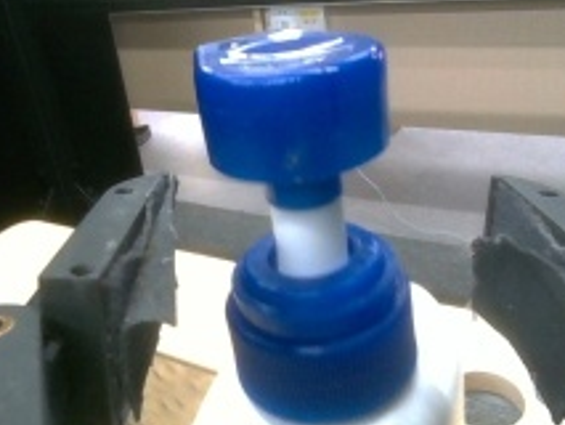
<question>I'd like to know which is nearer the camera: pixel <94, 104> or the blue pump collar at <316, 317>. Reply in plain English.</question>
<answer>Comparing pixel <94, 104> and the blue pump collar at <316, 317>, the smaller distance from the camera belongs to the blue pump collar at <316, 317>.</answer>
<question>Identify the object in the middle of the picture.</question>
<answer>It is a white bottle with a blue pump top.</answer>
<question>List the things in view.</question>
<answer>In view are a white bottle with a blue pump, two dark gripper jaws, pale surfaces, a thin white cord and a tan panel.</answer>
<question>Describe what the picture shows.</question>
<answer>A white bottle with a blue pump top stands between the two dark jaws of a gripper, with pale surfaces and a tan panel behind it.</answer>
